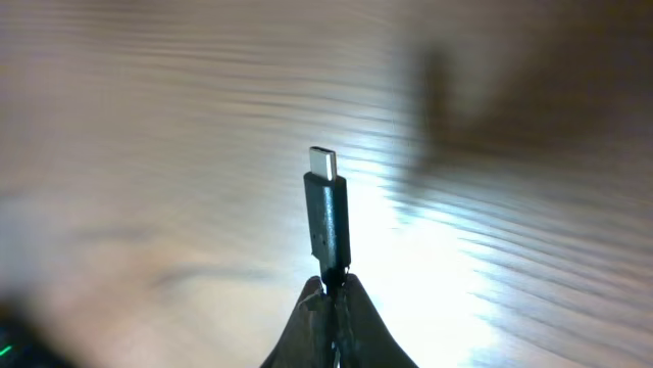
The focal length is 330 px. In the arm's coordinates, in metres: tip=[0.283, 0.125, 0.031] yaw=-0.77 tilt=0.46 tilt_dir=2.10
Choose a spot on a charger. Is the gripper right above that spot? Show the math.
Charger: at (327, 209)
Where the gripper would land: (374, 236)
Offset right in the picture: about 0.001 m
Offset up in the picture: about 0.029 m
Picture right, in the arm's axes = (cos(yaw), sin(yaw)) = (cos(-0.77), sin(-0.77)) = (0.718, -0.696)
Picture up, in the arm's axes = (-sin(yaw), cos(yaw)) = (0.696, 0.718)
Move = offset right * picture right + offset up * picture up = 0.001 * (0.718, -0.696) + 0.029 * (0.696, 0.718) = (0.021, 0.020) m
Target = tip + move = (0.283, 0.125) + (0.021, 0.020) = (0.304, 0.145) m
Distance to move = sqrt(0.021^2 + 0.020^2) = 0.029 m
Lined up (within 0.02 m)? 0.029 >= 0.02, so no
